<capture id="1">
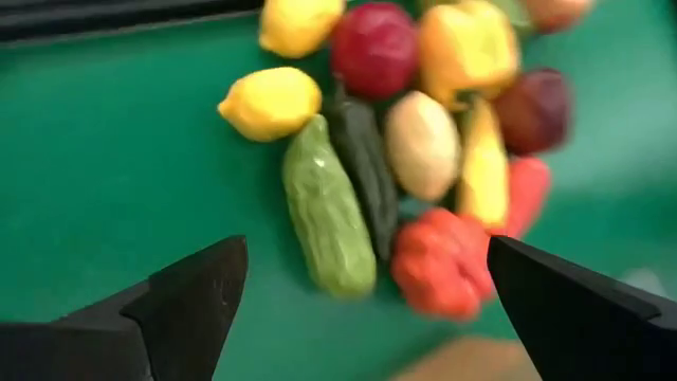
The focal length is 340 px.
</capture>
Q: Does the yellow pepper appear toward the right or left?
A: right
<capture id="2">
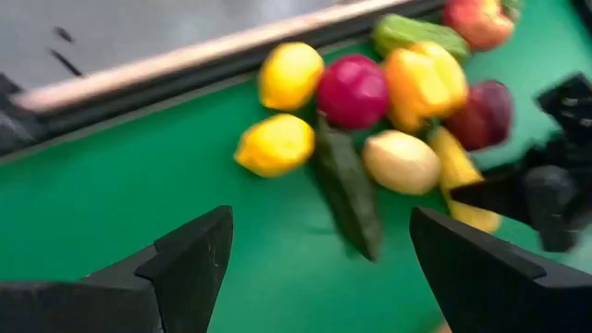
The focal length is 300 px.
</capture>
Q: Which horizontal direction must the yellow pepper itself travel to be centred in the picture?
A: left
